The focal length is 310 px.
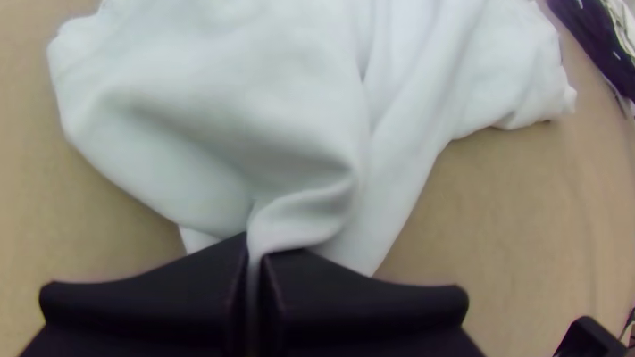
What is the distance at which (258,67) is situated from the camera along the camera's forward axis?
107mm

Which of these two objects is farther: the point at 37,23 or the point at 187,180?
the point at 37,23

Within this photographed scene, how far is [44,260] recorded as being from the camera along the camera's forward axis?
0.364ft

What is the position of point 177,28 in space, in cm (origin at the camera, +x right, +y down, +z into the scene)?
(-5.9, -6.7, 11.3)

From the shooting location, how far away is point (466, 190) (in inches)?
7.56

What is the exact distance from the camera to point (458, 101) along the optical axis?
0.580ft

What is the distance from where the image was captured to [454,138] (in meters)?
0.19

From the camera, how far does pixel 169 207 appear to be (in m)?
0.12

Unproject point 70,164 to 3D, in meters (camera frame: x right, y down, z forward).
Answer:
(-0.134, -0.006, 0.129)

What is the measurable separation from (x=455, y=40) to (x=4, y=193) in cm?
29.0

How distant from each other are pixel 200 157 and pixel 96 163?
5.5 cm

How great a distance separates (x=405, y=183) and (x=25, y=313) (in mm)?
214

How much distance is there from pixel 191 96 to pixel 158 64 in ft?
0.09

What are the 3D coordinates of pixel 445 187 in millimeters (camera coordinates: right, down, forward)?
(83, 7, 188)

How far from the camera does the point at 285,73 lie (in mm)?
110

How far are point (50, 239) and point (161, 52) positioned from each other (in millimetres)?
116

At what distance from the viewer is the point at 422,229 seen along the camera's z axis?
175mm

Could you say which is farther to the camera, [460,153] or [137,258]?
[460,153]

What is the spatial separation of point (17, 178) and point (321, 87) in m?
0.18

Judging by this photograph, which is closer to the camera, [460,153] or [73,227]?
[73,227]

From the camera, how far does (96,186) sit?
0.429ft
